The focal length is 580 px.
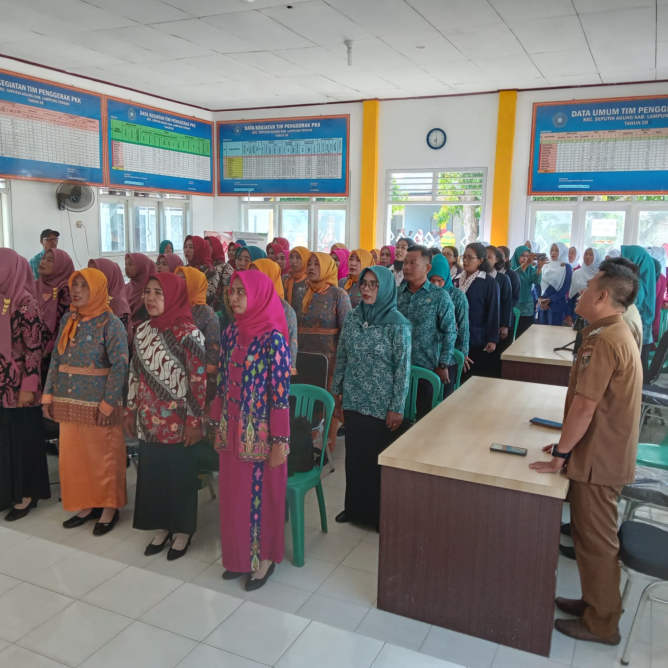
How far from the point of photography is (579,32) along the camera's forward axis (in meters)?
5.80

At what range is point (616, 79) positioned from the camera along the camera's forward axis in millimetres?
7598

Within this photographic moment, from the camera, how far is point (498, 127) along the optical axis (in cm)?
843

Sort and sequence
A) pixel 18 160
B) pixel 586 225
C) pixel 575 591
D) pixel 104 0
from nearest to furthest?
pixel 575 591 < pixel 104 0 < pixel 18 160 < pixel 586 225

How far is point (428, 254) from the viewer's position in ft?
12.7

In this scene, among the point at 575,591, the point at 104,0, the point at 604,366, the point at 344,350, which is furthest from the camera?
the point at 104,0

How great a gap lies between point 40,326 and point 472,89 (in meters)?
7.07

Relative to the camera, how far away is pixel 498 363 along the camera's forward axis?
216 inches

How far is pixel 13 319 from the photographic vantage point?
313 cm

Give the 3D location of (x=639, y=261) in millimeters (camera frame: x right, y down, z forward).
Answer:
(2813, -664, 5387)

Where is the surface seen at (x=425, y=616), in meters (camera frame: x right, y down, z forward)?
(0.37, 1.14, 2.35)

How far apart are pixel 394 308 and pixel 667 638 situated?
1.82m

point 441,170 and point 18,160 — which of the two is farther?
point 441,170

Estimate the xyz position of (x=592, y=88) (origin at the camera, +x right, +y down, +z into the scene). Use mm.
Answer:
(3505, -3340, 7938)

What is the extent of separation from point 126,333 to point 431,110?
7114 mm

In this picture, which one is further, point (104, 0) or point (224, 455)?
point (104, 0)

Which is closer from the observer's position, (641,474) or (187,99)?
(641,474)

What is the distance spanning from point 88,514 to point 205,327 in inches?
49.6

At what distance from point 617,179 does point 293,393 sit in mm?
6851

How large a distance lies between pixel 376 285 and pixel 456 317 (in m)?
1.56

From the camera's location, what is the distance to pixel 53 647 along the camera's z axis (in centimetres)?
222

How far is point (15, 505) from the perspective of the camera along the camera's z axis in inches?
132

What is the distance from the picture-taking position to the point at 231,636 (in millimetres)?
2281
